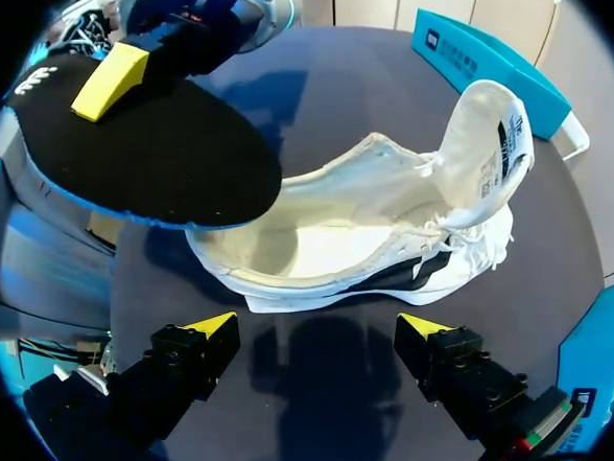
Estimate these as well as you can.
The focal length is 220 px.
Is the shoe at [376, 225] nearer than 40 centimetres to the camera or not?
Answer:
Yep
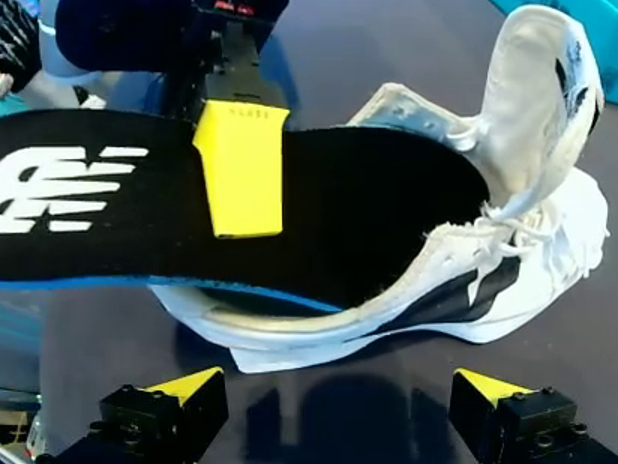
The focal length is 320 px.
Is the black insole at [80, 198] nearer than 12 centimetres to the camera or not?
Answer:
Yep
